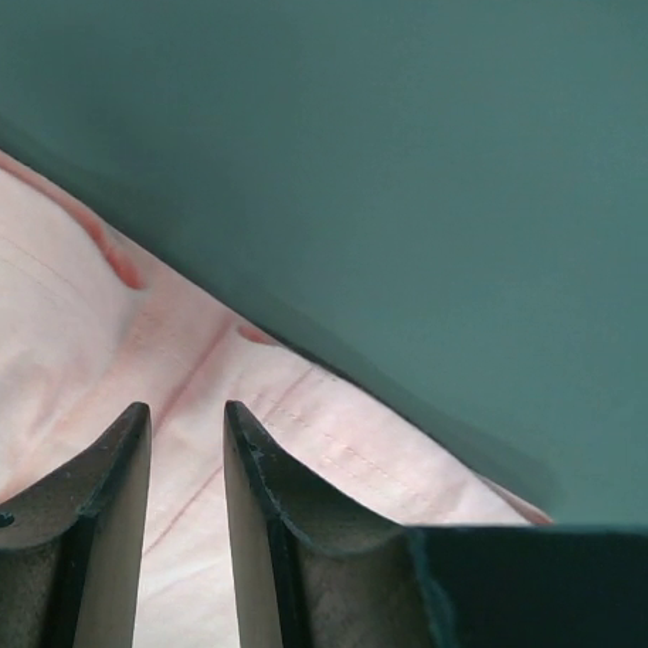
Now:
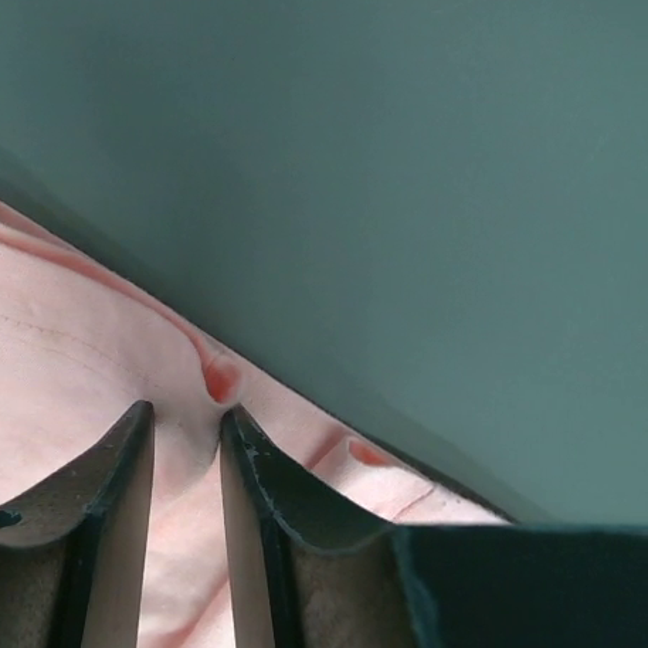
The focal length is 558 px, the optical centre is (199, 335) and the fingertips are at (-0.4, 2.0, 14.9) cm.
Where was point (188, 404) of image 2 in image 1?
[100, 298]
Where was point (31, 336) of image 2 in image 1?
out of view
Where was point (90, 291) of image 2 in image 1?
[3, 182]
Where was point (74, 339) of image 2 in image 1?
out of view
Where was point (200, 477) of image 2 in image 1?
[110, 368]
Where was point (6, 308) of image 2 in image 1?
out of view
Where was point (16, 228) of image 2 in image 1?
out of view
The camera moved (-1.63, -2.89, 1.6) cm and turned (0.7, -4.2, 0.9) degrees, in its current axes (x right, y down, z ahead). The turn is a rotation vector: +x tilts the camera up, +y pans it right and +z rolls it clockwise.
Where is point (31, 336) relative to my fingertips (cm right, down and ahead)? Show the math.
Same point in image 1: out of view, so can't triangulate
Estimated depth ≈ 14.7 cm
Right of the camera = (x - centre x) × depth / focal length = (31 - 199) × 14.7 / 558 = -4.4 cm
Down from the camera = (y - centre y) × depth / focal length = (336 - 335) × 14.7 / 558 = 0.0 cm
Offset = (right, down, depth) - fingertips = (-4.4, 0.0, 14.7) - (-0.4, 2.0, 14.9) = (-4.0, -2.0, -0.2) cm
If I closed now, would that point be between the fingertips? maybe
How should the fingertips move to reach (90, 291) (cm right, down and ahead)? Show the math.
Same point in image 1: (3, 182)
Lens distortion: small
With the camera's turn undone = (3, 182) rotated by (-0.7, 4.2, -0.9) degrees = (46, 195)
Shift in y = 195 - 291 = -96 px
Pixels from centre = 195 - 335 = -140 px
Depth = (focal length × move down - pixels from centre × move ahead) / shift = (558 × (-2.89) - (-140) × 1.6) / (-96) = (-1612.62 - (-224)) / (-96) = -1388.62 / (-96) = 14.5 cm
Right of the camera = (x - centre x) × depth / focal length = (90 - 199) × 14.5 / 558 = -2.8 cm
Down from the camera = (y - centre y) × depth / focal length = (291 - 335) × 14.5 / 558 = -1.1 cm
Offset = (right, down, depth) - fingertips = (-2.8, -1.1, 14.5) - (-0.4, 2.0, 14.9) = (-2.4, -3.1, -0.4) cm
If I closed now, would that point be between the fingertips? no
